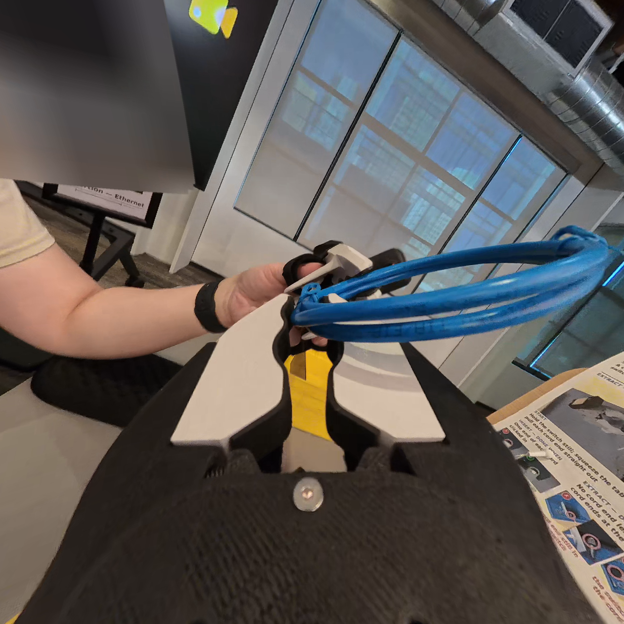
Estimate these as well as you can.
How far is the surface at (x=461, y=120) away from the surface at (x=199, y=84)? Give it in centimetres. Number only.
262.2
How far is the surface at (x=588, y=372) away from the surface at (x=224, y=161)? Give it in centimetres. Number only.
282.0
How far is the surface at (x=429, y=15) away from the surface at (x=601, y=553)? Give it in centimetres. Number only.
342.0
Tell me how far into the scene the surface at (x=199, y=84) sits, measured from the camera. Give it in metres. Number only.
1.127
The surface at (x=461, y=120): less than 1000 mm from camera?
no
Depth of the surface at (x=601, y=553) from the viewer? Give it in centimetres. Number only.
23.9
